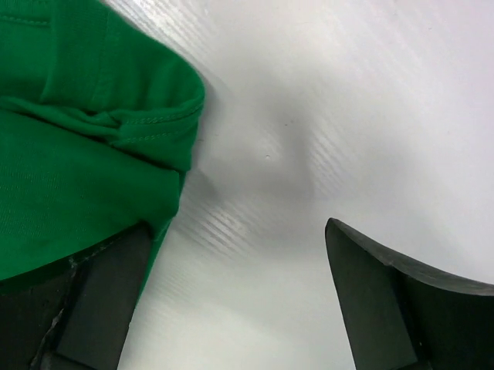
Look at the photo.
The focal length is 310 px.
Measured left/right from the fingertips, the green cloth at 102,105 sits 5.7cm to the left.
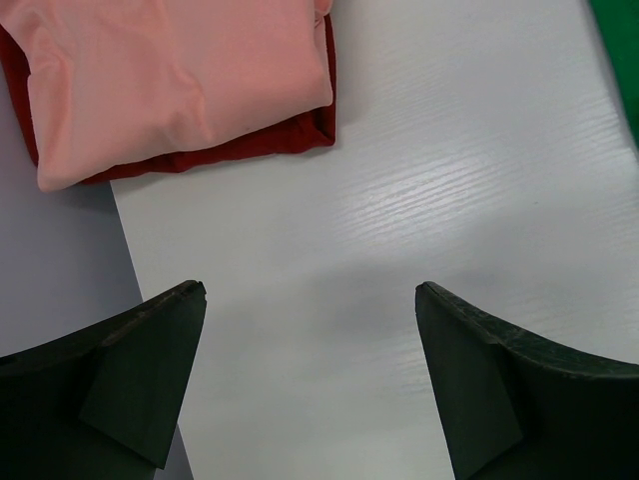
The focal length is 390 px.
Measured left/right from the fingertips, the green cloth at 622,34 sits 14.8cm to the right.
